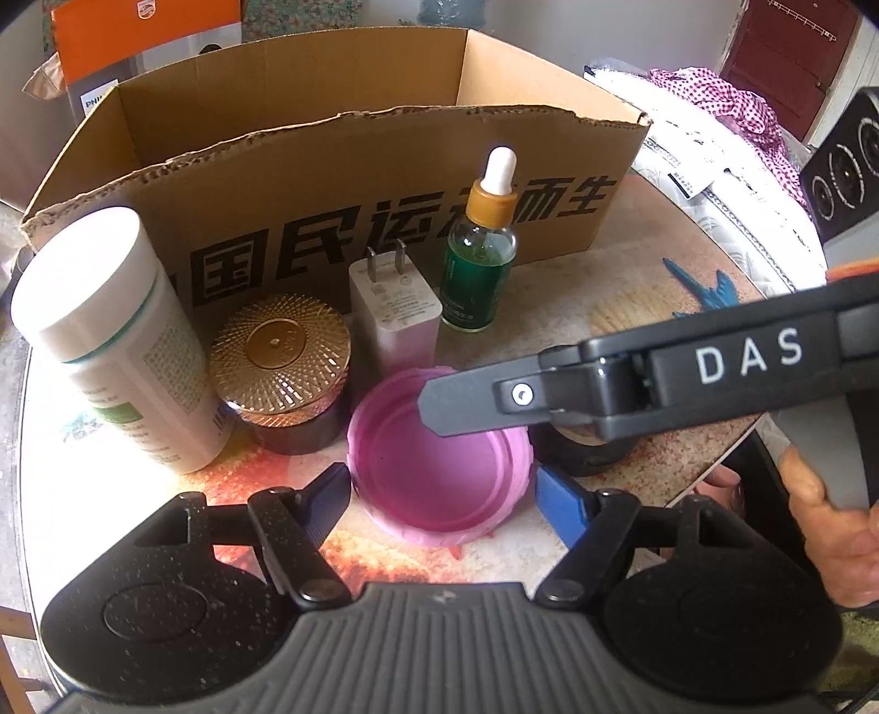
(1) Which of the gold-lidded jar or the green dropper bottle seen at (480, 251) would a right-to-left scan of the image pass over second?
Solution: the gold-lidded jar
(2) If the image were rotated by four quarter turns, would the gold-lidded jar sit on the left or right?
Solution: left
